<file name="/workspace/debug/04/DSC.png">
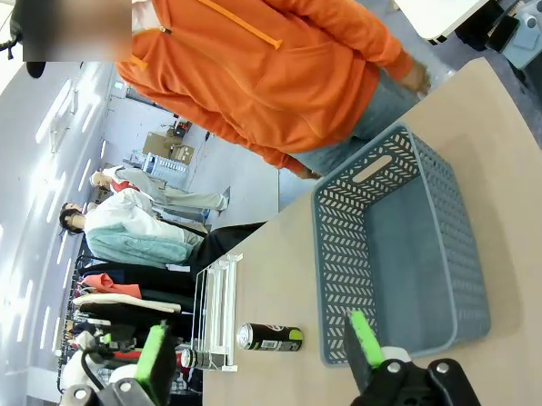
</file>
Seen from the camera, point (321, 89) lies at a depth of 61 cm.
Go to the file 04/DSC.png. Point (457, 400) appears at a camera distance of 7 cm.
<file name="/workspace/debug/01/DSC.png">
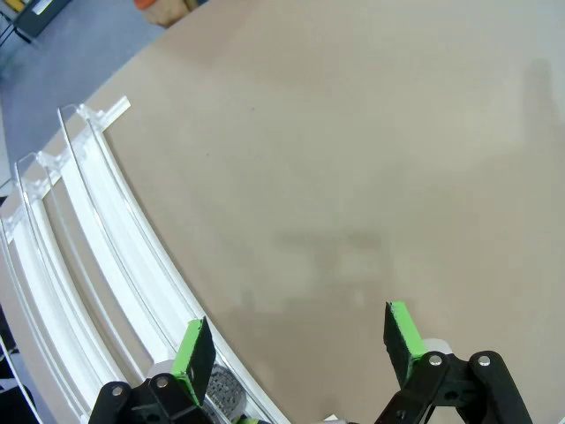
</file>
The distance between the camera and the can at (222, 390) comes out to 20 cm.
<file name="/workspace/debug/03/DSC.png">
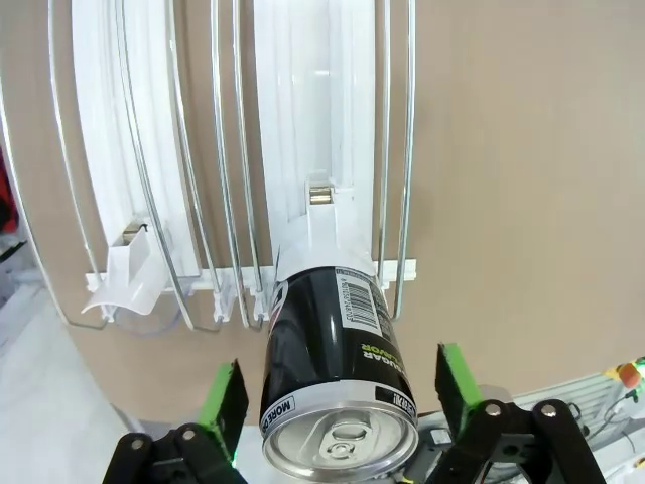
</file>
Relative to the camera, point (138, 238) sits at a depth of 20 cm.
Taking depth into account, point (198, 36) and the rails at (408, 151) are 14 cm apart.
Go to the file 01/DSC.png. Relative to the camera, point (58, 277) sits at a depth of 27 cm.
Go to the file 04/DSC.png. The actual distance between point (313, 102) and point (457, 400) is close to 60 cm.
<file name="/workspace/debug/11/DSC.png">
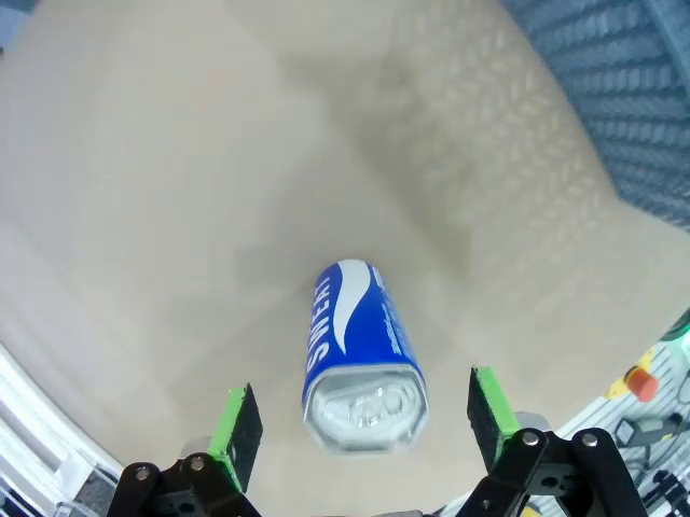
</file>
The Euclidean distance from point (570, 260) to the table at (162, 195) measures 31 cm.
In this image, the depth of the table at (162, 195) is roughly 24 cm.
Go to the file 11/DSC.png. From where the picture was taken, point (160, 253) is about 26 cm away.
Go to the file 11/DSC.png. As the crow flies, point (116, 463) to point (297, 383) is 23 cm.
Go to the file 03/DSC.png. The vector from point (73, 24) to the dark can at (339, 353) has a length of 24 cm.
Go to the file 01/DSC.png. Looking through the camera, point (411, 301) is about 23 cm away.
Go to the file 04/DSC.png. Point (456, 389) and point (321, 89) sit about 60 cm from each other.
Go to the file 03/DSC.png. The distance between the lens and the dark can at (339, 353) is 12 cm.
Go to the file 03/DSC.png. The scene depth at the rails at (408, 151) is 21 cm.
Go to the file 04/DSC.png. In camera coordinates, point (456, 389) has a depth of 8 cm.
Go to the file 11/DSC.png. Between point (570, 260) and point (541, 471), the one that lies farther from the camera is point (570, 260).
